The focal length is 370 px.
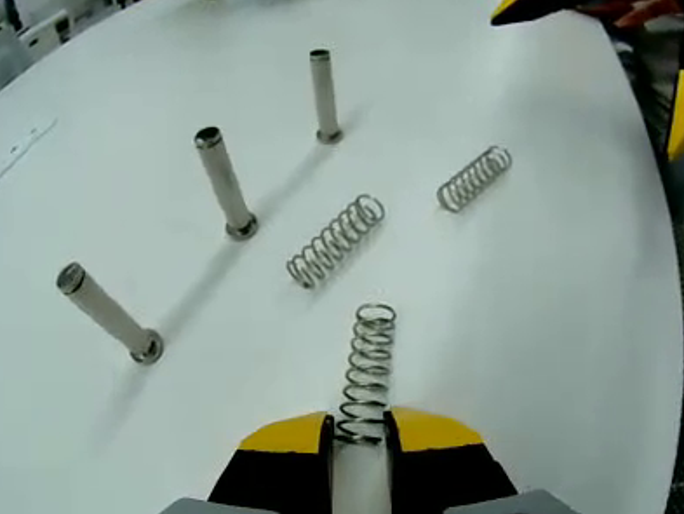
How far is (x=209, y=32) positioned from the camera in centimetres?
41.3

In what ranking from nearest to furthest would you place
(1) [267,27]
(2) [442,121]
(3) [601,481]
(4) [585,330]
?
(3) [601,481] → (4) [585,330] → (2) [442,121] → (1) [267,27]

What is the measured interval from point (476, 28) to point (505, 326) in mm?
380

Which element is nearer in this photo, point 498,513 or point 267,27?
point 498,513

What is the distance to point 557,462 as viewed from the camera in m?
0.106

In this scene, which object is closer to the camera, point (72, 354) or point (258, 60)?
point (72, 354)

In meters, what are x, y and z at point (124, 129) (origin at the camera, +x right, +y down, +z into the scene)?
(-0.194, -0.110, 0.272)

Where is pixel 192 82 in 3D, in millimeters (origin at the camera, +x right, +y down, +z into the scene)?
(-147, -167, 309)

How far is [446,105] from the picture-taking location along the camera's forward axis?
0.247 metres

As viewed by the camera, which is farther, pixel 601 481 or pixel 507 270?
pixel 507 270

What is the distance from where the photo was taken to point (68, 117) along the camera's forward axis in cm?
31.6

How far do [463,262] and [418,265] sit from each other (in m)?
0.022

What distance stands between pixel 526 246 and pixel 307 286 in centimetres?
10.8

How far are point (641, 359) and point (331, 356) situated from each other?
0.466ft

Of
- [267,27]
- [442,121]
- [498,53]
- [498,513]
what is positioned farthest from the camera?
[267,27]

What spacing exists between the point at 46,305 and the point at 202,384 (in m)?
0.123

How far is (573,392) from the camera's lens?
12.1 centimetres

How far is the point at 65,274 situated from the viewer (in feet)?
0.336

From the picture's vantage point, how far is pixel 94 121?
0.295 m

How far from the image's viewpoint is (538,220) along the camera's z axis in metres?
0.176

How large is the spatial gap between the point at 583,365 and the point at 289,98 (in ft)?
0.863

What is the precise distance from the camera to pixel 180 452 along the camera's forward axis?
4.77 inches

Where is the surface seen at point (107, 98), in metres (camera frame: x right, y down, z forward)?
(-0.266, -0.174, 0.325)
